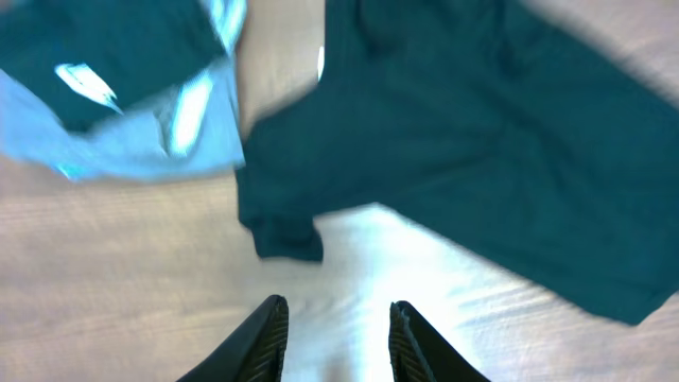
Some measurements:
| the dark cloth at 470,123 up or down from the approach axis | down |
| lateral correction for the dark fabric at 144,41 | left |
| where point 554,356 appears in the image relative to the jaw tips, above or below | below |
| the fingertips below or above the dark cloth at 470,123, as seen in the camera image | below |
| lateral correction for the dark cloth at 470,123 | right |
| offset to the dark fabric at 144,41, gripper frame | 7.4 inches to the left, 2.2 inches up and 11.3 inches forward |
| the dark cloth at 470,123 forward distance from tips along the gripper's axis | 14.0 inches |
